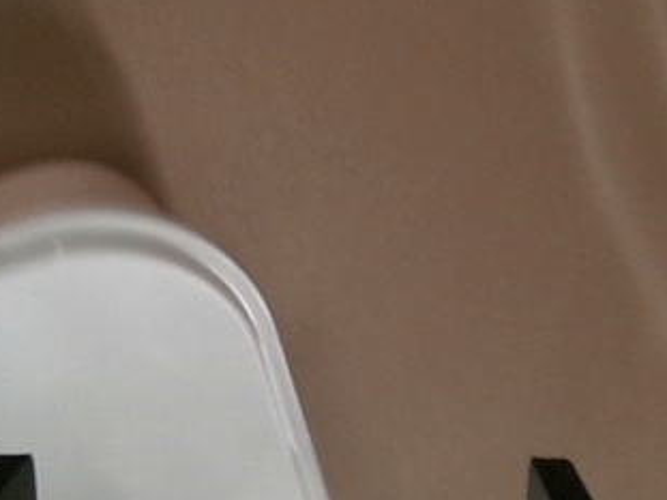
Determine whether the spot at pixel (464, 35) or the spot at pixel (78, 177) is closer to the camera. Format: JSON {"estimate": "spot at pixel (78, 177)"}
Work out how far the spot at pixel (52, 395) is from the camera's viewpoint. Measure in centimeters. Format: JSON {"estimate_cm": 25.6}
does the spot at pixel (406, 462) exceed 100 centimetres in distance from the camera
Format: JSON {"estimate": false}
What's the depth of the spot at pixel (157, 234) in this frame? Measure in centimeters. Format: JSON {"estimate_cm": 25.1}
